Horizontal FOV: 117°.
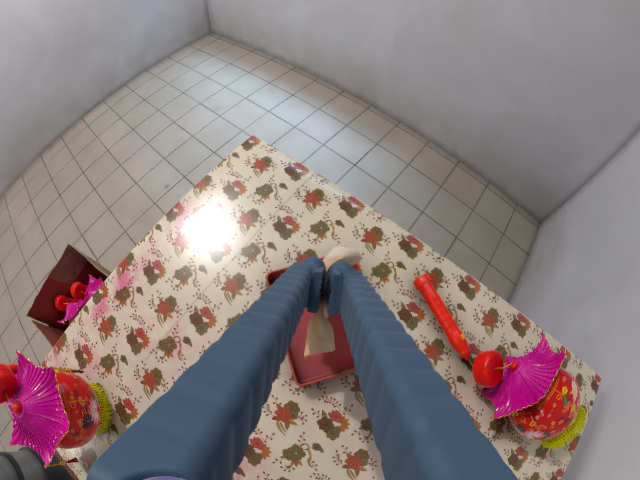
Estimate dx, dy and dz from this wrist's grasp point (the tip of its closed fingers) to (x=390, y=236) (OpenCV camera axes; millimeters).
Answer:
(107, -49, 189)

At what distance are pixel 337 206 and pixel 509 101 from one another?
1.14 meters

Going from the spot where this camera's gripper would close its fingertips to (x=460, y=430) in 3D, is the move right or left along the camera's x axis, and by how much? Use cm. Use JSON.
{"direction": "right", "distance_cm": 3.5}

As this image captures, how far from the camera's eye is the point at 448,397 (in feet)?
0.30

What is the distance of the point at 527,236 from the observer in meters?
1.38

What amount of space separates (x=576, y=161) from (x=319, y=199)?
4.226 feet

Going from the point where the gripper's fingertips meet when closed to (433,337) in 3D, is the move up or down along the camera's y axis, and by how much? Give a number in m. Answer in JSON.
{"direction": "down", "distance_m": 0.099}

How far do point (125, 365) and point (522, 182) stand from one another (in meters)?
1.71

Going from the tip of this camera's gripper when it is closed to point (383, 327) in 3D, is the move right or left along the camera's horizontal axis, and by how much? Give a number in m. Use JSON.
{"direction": "right", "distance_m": 0.027}

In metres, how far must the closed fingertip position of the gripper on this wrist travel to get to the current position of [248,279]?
0.19

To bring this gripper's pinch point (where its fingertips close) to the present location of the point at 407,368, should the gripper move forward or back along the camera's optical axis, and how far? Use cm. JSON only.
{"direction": "back", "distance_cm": 18.8}

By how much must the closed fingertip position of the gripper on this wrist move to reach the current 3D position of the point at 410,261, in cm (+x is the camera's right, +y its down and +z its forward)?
(13.5, -1.0, 17.2)

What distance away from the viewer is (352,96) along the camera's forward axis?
5.696ft

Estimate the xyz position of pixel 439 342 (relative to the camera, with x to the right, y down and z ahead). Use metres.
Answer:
(0.174, 0.150, 0.419)

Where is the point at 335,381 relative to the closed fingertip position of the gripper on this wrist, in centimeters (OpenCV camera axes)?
(1.6, 14.7, 9.3)

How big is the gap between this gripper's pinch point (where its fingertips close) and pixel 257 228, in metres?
0.22

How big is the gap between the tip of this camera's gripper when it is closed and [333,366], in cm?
16.1

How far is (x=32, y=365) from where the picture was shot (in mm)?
246

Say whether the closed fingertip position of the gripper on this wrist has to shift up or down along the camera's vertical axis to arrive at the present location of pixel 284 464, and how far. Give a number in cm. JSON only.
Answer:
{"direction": "down", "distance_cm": 25.3}

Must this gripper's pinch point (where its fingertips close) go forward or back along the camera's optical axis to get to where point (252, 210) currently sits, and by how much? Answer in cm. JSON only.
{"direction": "forward", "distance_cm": 19.9}
